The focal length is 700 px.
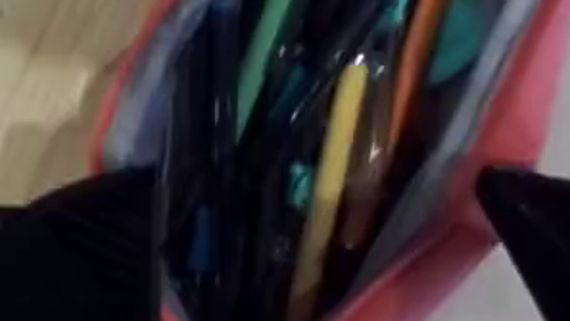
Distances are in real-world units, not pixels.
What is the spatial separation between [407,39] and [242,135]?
71mm

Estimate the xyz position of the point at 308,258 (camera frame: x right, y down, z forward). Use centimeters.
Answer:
(0.8, 3.6, 26.4)

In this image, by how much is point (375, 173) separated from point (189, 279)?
0.259 feet

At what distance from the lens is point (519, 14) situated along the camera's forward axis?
0.224 metres

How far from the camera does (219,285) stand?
0.258 meters

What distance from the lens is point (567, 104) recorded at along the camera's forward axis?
12.70 inches

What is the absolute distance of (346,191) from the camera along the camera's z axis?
0.877 ft

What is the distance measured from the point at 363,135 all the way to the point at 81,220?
5.83 inches

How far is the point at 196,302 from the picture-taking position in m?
0.256

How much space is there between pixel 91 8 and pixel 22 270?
16.6cm

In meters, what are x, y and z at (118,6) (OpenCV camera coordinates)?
(-0.066, -0.061, 0.268)

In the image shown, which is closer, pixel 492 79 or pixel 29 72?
pixel 492 79

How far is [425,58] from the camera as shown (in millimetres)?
270

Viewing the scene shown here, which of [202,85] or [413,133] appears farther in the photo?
[413,133]

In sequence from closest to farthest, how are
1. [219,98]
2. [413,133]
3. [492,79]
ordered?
[492,79]
[219,98]
[413,133]

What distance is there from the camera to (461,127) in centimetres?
23.0

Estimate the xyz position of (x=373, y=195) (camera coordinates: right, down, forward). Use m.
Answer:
(0.032, 0.012, 0.269)

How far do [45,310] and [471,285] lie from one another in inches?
9.25

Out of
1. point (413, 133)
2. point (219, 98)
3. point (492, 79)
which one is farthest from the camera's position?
point (413, 133)

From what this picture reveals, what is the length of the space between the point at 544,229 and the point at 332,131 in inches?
4.13

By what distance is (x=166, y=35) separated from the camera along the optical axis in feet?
0.770

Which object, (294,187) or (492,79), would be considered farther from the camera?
(294,187)

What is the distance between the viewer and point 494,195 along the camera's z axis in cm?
18.3
